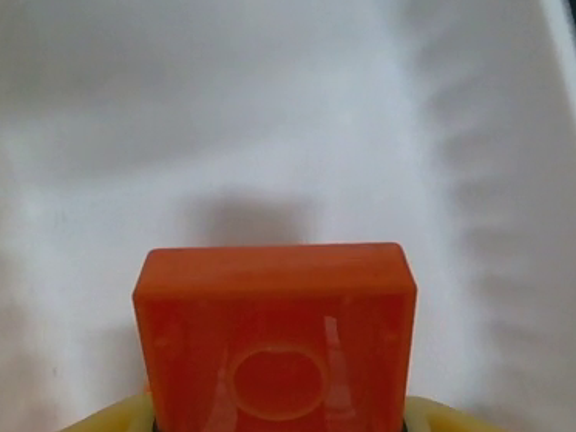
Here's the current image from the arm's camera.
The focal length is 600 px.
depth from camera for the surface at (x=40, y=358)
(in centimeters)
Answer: 17.1 cm
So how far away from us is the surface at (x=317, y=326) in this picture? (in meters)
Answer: 0.070 m
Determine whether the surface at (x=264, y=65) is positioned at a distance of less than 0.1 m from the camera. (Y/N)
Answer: N
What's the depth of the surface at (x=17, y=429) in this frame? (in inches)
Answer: 6.1 in
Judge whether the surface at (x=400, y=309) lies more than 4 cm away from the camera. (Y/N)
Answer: Y
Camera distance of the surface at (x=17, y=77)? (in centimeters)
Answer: 17.6 cm
